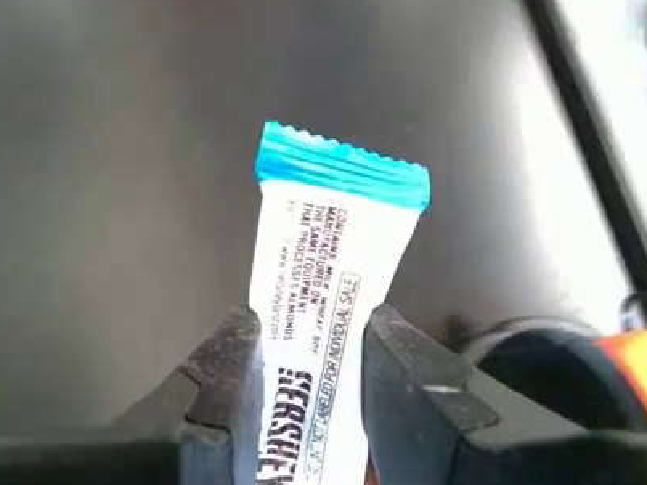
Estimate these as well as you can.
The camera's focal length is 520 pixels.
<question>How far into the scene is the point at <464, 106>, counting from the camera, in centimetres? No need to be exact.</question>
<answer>The depth is 49 cm.</answer>
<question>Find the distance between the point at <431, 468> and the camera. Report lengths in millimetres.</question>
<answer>Estimated at 73 mm.</answer>
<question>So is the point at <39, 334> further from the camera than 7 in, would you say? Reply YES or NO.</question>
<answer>YES</answer>
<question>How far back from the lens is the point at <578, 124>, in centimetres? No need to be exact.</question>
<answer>About 58 cm.</answer>
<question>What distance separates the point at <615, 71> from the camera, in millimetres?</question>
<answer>It's 2357 mm away.</answer>
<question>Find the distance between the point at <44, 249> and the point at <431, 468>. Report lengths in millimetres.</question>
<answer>Best guess: 271 mm.</answer>
